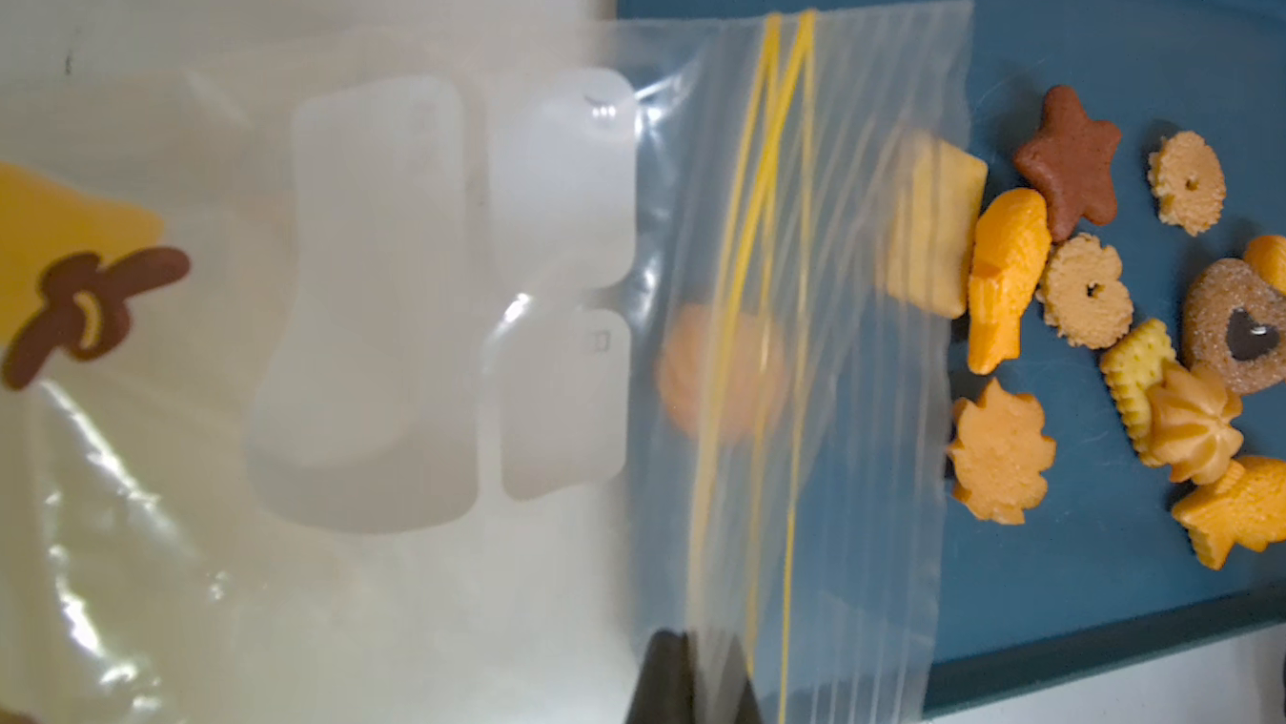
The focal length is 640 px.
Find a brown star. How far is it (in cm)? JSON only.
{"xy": [1063, 158], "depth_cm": 23.0}
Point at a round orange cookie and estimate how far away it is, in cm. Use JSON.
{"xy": [1082, 294], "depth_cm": 23.9}
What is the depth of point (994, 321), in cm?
20.9
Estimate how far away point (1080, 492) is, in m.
0.240
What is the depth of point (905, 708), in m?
0.205
